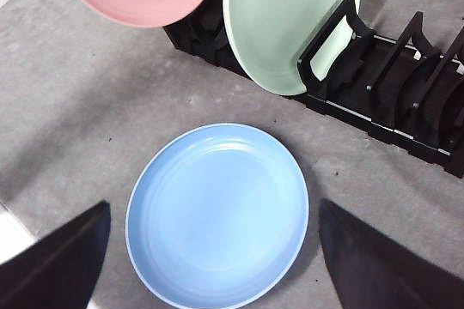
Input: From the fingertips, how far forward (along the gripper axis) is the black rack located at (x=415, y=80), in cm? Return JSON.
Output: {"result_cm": 29.0}
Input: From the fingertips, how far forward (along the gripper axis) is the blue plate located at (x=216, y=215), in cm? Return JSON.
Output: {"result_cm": 24.6}
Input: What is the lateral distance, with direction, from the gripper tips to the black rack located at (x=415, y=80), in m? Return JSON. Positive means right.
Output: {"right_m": 0.211}
